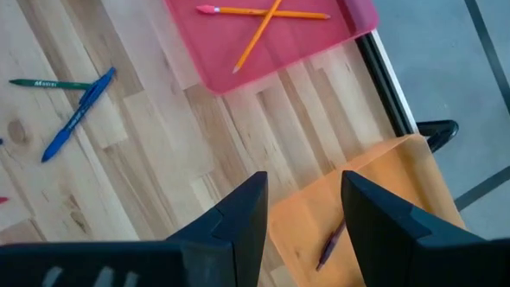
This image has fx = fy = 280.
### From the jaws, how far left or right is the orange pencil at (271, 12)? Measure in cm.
Estimate: 2.6 centimeters left.

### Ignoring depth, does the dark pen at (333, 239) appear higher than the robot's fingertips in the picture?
No.

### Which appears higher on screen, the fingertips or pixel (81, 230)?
In the picture, the fingertips appear higher than pixel (81, 230).

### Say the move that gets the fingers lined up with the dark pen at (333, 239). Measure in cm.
It needs 6.6 centimeters right and 24.0 centimeters down.

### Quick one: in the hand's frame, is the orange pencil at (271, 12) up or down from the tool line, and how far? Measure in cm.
Shift 7.9 centimeters up.

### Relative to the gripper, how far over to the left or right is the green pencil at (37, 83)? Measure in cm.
31.2 centimeters left, approximately.

